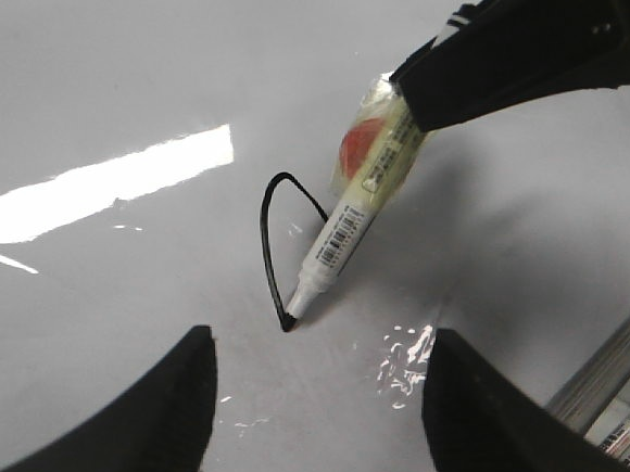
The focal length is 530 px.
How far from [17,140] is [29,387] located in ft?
0.272

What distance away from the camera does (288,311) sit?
20.6cm

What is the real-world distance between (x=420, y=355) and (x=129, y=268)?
0.396 feet

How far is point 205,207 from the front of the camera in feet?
0.681

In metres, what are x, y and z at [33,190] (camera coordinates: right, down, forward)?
(-0.096, -0.016, 0.184)

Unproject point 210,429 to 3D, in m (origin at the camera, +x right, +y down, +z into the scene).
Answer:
(-0.021, 0.039, 0.112)

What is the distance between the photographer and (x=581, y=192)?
12.85 inches

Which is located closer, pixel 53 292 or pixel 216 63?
pixel 53 292

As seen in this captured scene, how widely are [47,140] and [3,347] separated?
72mm

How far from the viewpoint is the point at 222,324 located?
0.642ft

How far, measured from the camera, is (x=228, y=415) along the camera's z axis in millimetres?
188

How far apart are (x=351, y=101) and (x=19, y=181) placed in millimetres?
151

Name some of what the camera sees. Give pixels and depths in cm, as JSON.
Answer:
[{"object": "marker", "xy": [355, 216], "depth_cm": 20.1}]

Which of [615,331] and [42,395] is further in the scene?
[615,331]

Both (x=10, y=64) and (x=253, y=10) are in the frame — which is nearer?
(x=10, y=64)

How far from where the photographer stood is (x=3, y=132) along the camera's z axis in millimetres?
186

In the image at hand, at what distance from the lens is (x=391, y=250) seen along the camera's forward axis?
0.242m

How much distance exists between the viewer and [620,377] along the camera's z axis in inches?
10.94
